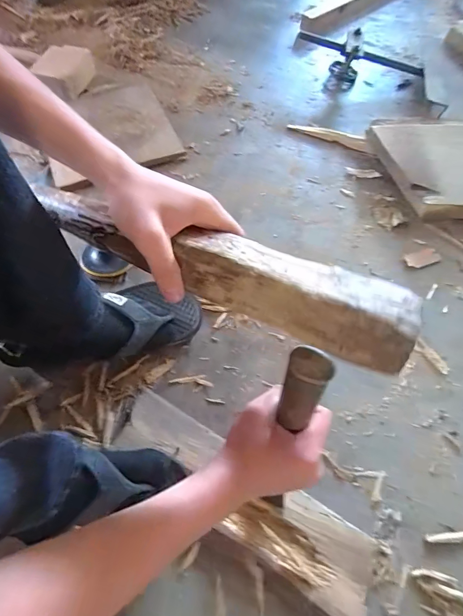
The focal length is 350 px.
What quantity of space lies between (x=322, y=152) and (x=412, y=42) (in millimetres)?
567

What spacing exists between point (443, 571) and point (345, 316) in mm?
399

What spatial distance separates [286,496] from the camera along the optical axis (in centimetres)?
45.4

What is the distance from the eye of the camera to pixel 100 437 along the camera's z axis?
18.92 inches

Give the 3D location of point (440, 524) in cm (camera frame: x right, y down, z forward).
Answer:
(25.1, 25.6, 46.2)

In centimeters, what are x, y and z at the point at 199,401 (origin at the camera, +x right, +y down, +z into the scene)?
(-4.6, 12.6, 50.4)

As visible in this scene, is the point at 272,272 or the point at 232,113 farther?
the point at 232,113

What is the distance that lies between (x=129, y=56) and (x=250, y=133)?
1.301 feet

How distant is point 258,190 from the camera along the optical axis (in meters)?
0.662

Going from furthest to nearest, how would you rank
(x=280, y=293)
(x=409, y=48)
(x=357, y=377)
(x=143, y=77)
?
(x=409, y=48)
(x=143, y=77)
(x=357, y=377)
(x=280, y=293)

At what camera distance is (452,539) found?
457 mm

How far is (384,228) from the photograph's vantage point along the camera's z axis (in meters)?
0.638

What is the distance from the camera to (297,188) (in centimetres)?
66.0

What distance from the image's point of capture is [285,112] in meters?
0.756

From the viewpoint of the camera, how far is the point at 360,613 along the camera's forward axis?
16.35 inches

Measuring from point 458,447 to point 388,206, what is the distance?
414 millimetres

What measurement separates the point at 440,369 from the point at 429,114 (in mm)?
558

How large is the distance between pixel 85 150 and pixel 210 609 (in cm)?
48.8

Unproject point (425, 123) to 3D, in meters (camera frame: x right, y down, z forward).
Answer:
(0.412, -0.398, 0.709)

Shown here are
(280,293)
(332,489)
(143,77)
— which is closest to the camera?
(280,293)

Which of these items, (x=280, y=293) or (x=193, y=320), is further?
(x=193, y=320)

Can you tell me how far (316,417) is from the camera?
32.5 centimetres
